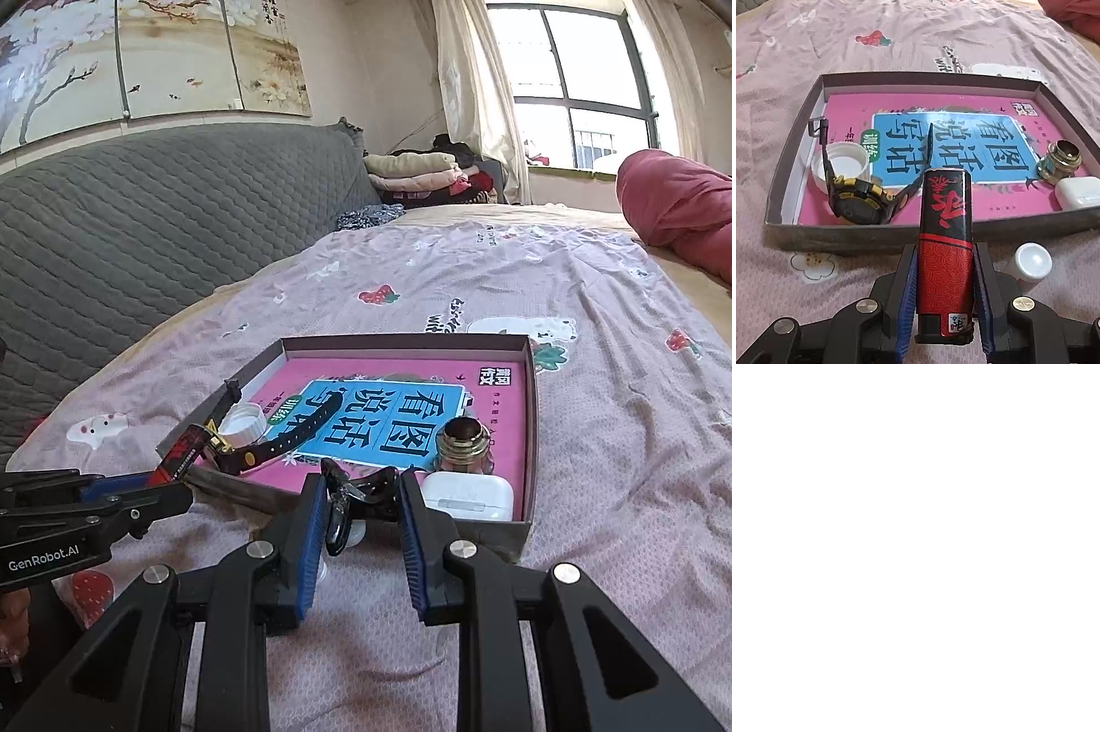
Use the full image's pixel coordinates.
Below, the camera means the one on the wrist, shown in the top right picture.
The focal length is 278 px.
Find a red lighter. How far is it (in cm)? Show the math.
Location: (946, 245)
Edges: (917, 256), (973, 256)
Span in pixels = 973 − 917 = 56 px
Actual span ≈ 2.3 cm
Distance = focal length × actual span ÷ span in pixels = 278 × 2.3 ÷ 56 = 11.4 cm
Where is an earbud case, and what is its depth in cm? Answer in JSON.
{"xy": [1082, 191], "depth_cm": 22.6}
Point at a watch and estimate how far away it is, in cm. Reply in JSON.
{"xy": [858, 198], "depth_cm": 16.9}
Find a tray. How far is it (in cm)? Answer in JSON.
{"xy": [845, 232], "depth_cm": 16.4}
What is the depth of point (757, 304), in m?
0.137
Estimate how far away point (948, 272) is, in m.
0.107
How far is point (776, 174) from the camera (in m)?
0.181
